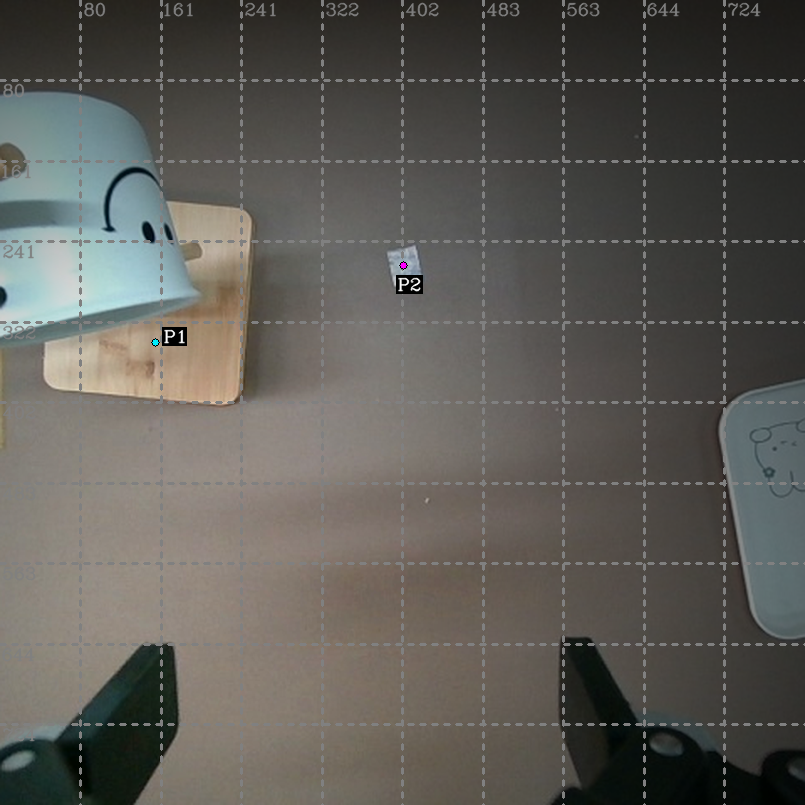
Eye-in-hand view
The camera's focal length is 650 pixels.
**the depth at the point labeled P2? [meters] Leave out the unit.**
0.538

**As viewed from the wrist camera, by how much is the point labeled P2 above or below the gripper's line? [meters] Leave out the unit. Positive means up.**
0.148

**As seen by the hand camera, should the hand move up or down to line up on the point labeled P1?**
up

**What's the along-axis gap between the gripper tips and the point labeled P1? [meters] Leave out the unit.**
0.375

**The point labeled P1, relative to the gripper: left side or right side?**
left

